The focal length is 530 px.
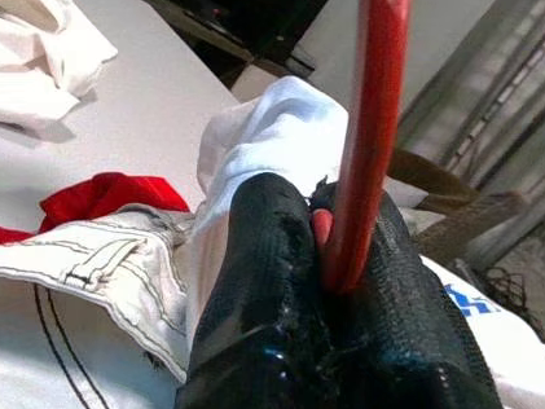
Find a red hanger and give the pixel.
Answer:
(377, 58)

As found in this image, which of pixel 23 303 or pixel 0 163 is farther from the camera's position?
pixel 0 163

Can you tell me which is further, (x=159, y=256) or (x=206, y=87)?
(x=206, y=87)

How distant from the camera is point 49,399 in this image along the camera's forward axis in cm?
17.9

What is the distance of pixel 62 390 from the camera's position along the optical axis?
0.594ft

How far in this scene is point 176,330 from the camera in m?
0.185

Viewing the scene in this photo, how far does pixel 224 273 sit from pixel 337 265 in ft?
0.048

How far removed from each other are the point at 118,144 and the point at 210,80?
47.0 centimetres

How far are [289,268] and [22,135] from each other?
0.411m

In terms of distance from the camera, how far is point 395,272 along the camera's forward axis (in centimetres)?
6.5

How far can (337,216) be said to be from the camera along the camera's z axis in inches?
2.48

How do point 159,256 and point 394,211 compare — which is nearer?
point 394,211

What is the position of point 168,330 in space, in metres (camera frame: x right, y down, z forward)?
(-0.035, 0.043, 0.182)

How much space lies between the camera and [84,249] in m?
0.188

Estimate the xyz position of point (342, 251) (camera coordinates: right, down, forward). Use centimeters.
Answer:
(0.8, 0.6, 6.4)

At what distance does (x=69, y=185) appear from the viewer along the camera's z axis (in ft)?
1.319

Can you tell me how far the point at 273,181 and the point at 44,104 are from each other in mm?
417

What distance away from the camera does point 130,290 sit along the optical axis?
183 millimetres
